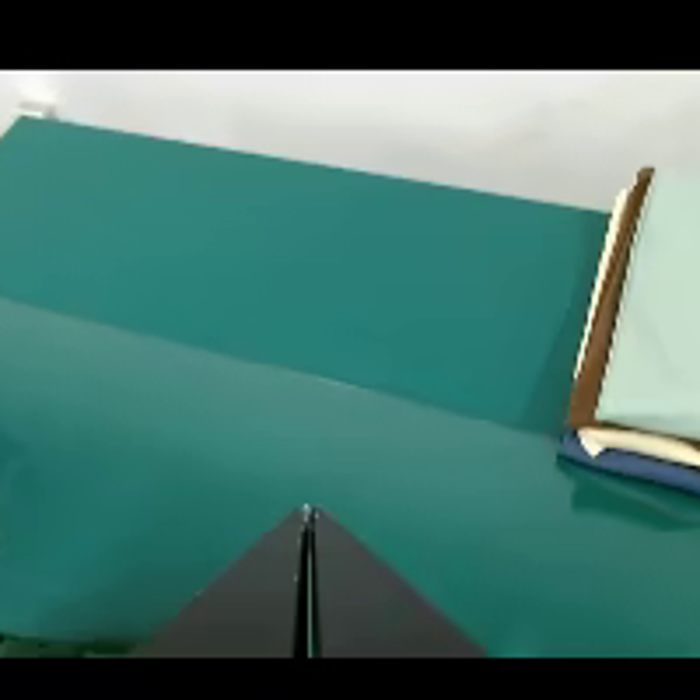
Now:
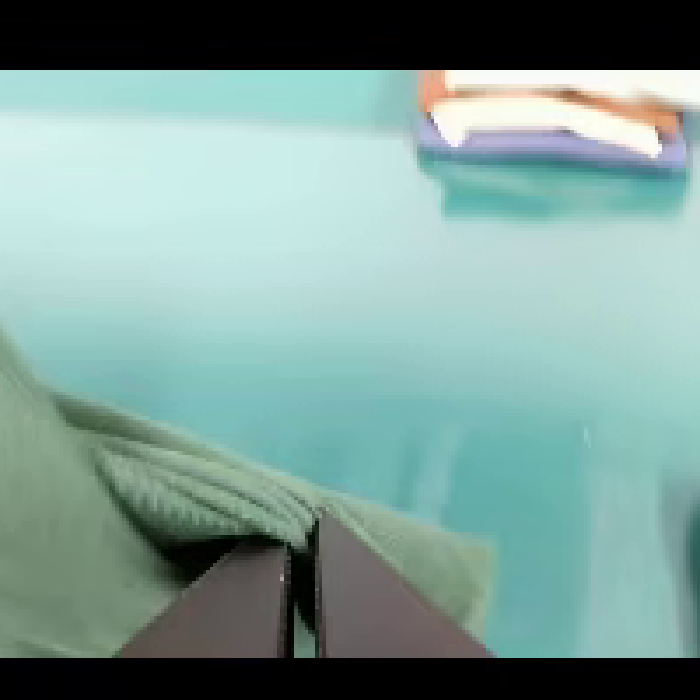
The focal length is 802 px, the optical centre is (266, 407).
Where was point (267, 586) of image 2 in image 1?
on the gripper
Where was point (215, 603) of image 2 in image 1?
on the gripper
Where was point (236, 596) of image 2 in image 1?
on the gripper
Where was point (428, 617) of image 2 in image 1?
on the gripper
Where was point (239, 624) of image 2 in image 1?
on the gripper
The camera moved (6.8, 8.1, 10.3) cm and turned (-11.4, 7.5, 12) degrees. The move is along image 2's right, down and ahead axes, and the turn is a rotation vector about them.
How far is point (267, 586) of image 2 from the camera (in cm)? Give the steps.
Match in image 1: it moves with the camera, so can't triangulate
Depth by eye ~ 12.7 cm
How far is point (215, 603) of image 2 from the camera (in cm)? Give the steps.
Match in image 1: it moves with the camera, so can't triangulate
Depth by eye ~ 12.0 cm
